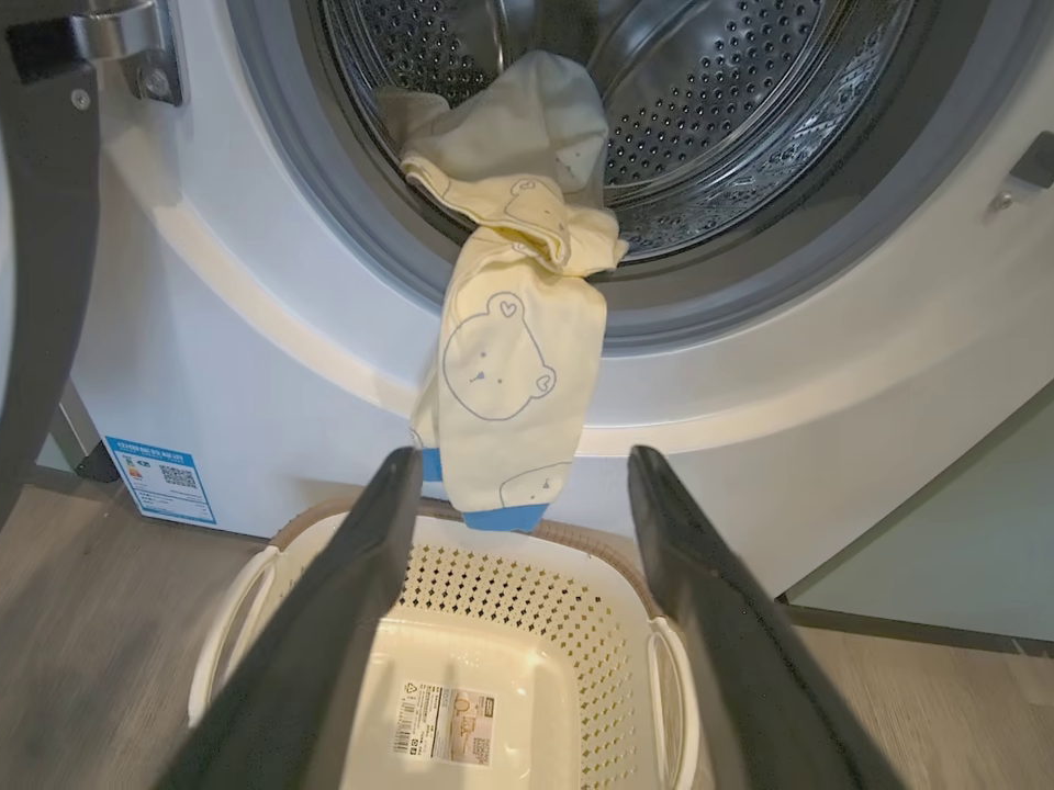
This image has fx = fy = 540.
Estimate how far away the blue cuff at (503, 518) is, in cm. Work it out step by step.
Physical size ≈ 5.6 cm
Edges: (463, 518), (541, 518)
Size in pixels = 541 − 463 = 78 px
Distance = focal length × physical size ÷ size in pixels = 540 × 5.6 ÷ 78 = 38.8 cm
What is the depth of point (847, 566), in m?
0.448
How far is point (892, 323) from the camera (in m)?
0.291
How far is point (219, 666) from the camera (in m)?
0.312
